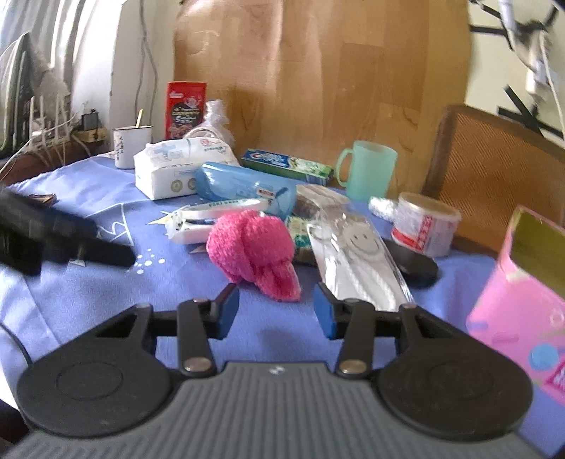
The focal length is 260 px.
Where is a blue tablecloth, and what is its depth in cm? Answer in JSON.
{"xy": [106, 300], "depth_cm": 16.4}
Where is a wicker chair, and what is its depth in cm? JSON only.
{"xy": [494, 155], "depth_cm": 35.3}
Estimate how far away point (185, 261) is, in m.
0.224
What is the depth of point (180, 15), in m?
0.584
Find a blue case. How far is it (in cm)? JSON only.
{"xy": [244, 187], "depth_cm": 33.1}
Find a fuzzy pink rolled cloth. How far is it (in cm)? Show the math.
Pixel: (255, 251)
Edges: (211, 231), (292, 265)
Span in pixels = √((292 − 211)² + (265 − 231)²) = 88 px
Actual span ≈ 6.5 cm
Depth = focal length × actual span / span in pixels = 260 × 6.5 / 88 = 19.2 cm
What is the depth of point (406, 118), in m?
0.449
